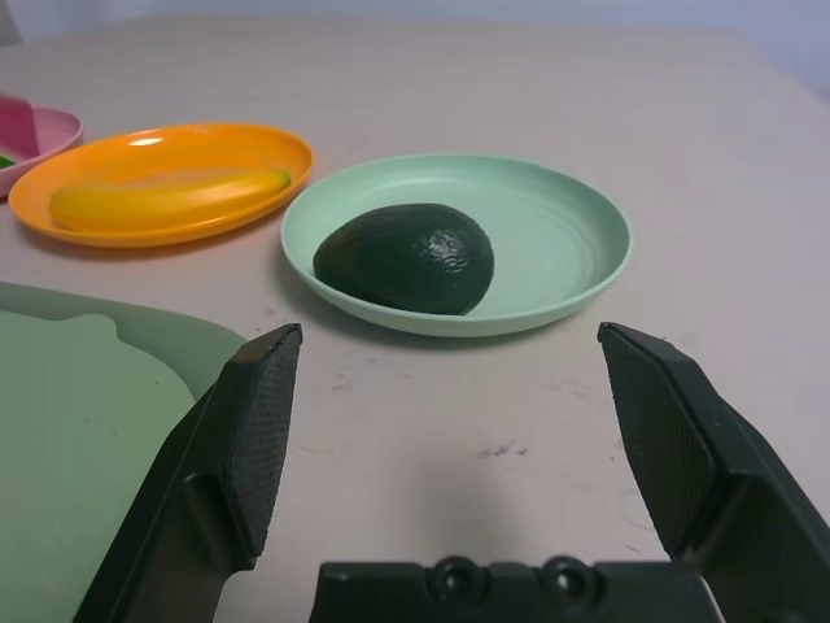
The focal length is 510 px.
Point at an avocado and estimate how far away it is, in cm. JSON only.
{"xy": [413, 256], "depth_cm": 22.9}
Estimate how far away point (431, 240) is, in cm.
23.1
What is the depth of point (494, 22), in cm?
88.0
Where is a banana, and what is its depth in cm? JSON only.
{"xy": [96, 207], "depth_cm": 30.3}
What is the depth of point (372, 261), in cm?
23.3
